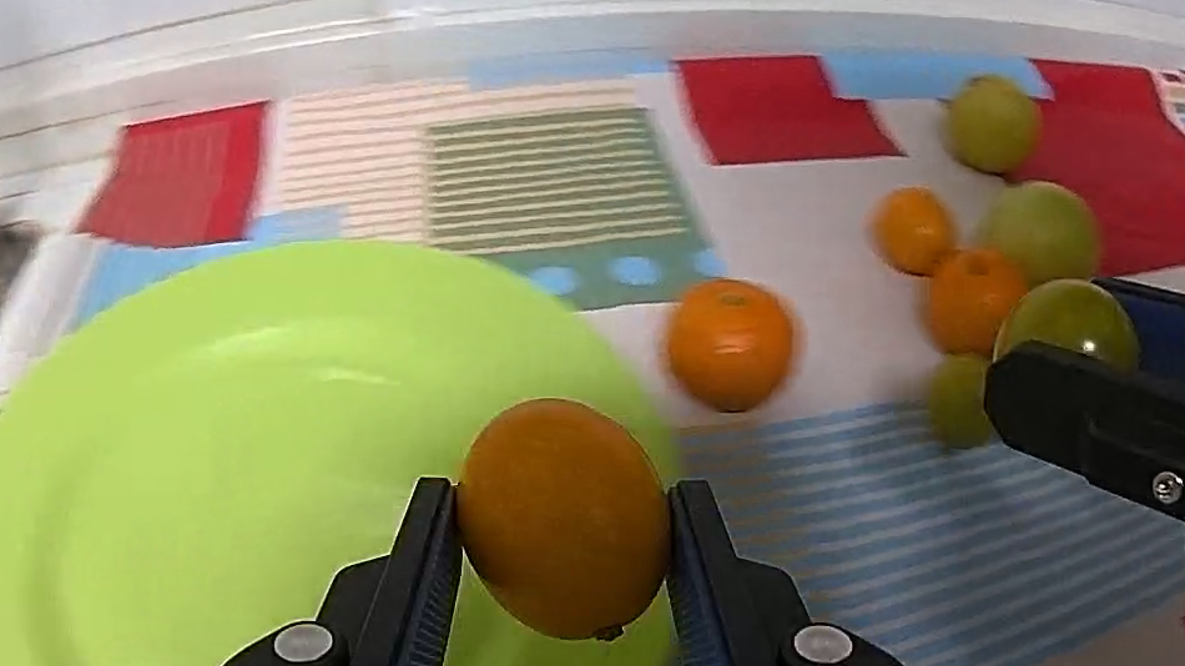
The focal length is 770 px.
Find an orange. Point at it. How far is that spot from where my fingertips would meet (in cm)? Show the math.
Where the fingertips would meet: pixel (559, 505), depth ≈ 13.1 cm
Orange: pixel (568, 516), depth ≈ 10.6 cm
Forward = object depth - fingertip depth = 10.6 - 13.1 = -2.5 cm
Right of the fingertips ≈ 0.1 cm
Down from the fingertips ≈ -0.5 cm
Straight-line distance = sqrt(forward^2 + right^2 + down^2) = sqrt((-2.5)^2 + 0.1^2 + (-0.5)^2) = 2.6 cm
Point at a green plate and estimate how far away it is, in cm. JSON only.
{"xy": [197, 520], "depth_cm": 19.7}
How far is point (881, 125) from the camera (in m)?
0.368
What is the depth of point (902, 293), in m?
0.275
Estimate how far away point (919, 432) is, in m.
0.224
